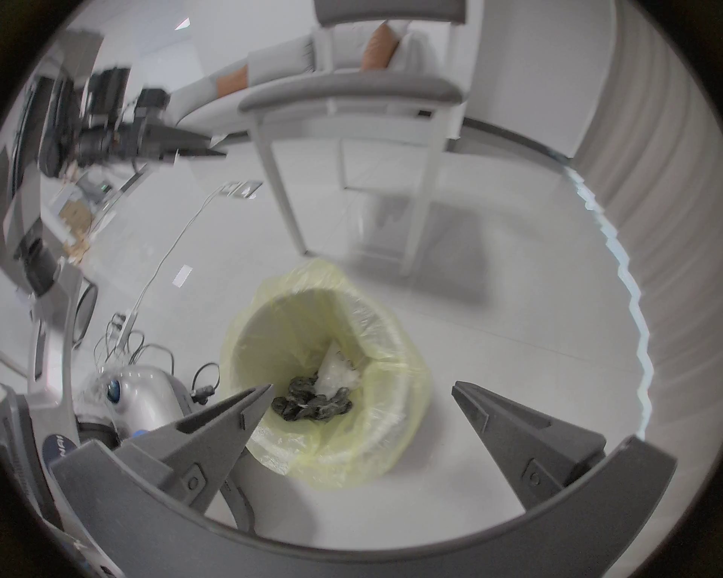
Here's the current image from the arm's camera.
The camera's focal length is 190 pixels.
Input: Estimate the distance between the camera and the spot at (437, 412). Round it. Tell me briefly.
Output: 37 centimetres or so.
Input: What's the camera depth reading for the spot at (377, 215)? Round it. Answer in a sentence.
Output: It's 68 centimetres away.
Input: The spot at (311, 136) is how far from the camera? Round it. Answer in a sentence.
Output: Its depth is about 28 centimetres.
